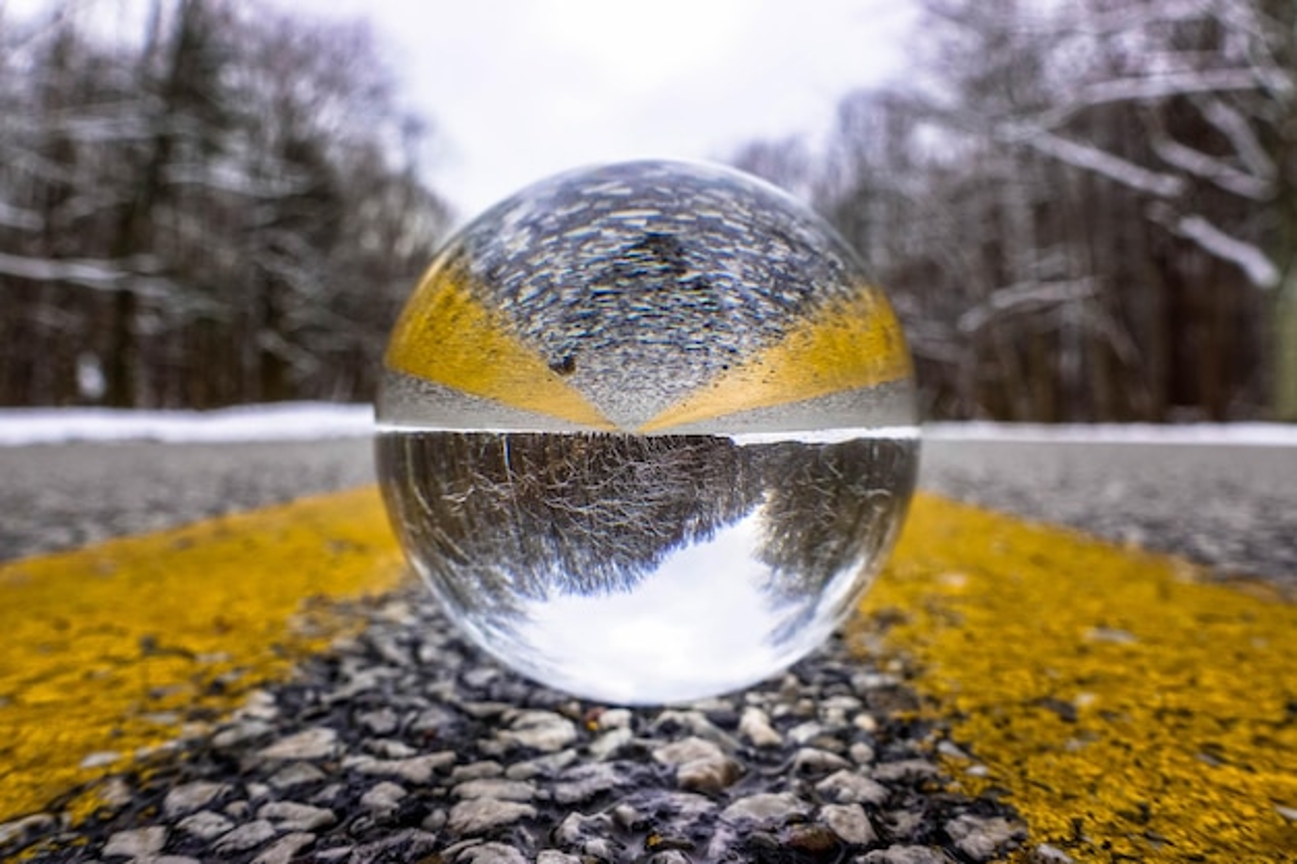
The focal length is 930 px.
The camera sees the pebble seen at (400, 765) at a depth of 0.13 m.
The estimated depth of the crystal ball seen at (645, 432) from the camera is 0.12 m.
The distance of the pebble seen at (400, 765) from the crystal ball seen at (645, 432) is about 0.06 m.
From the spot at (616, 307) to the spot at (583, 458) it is 0.02 m.
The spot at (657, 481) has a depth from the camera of 0.13 m.
